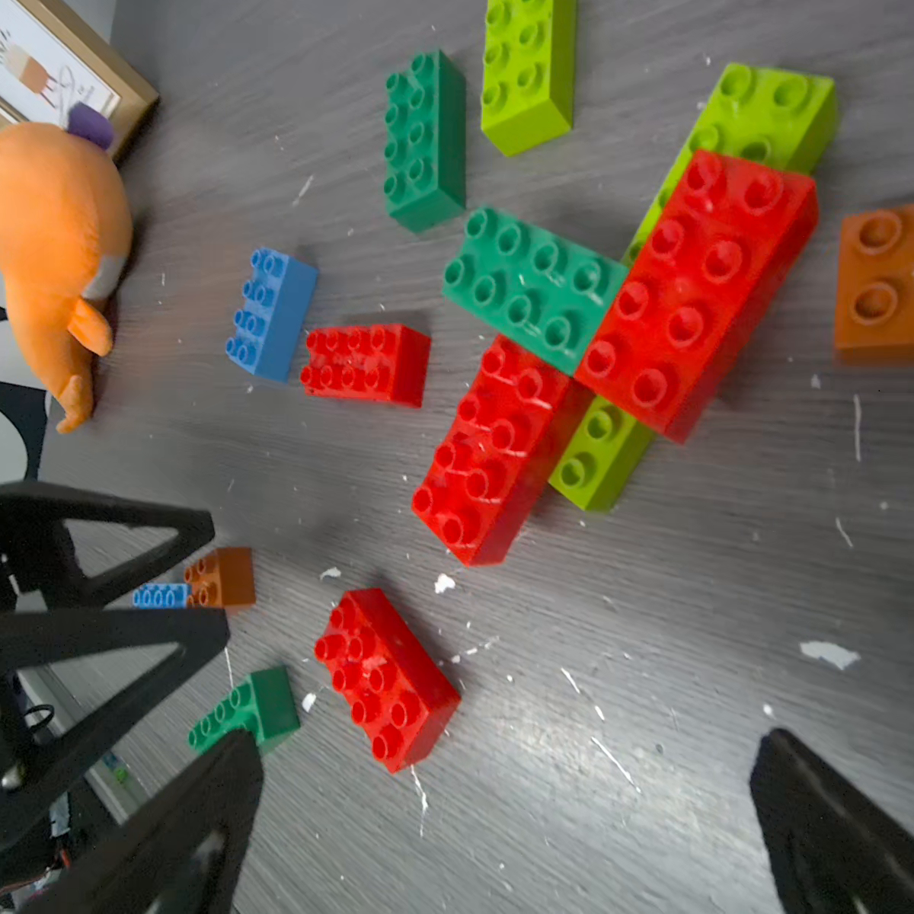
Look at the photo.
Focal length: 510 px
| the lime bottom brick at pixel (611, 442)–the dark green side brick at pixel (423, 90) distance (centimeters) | 17 |
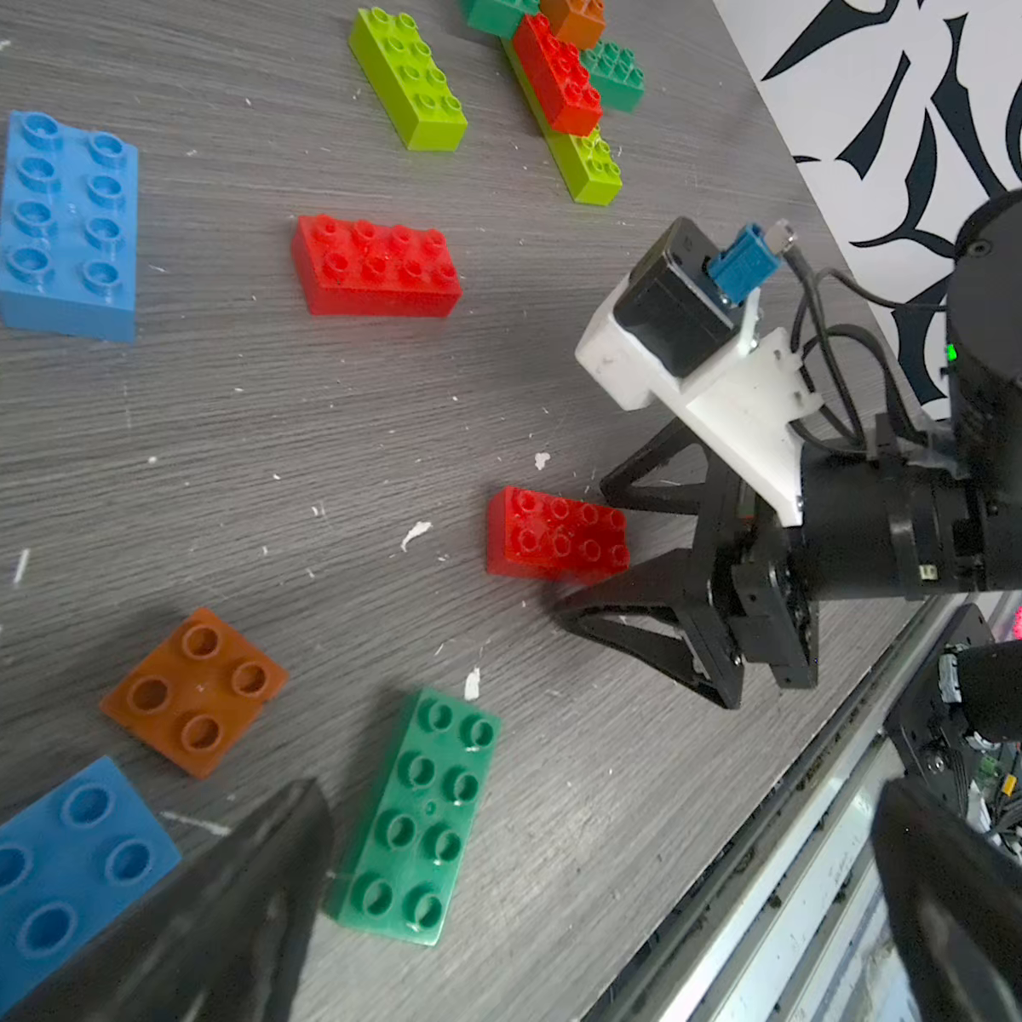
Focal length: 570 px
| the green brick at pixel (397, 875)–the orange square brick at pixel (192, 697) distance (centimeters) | 8 |
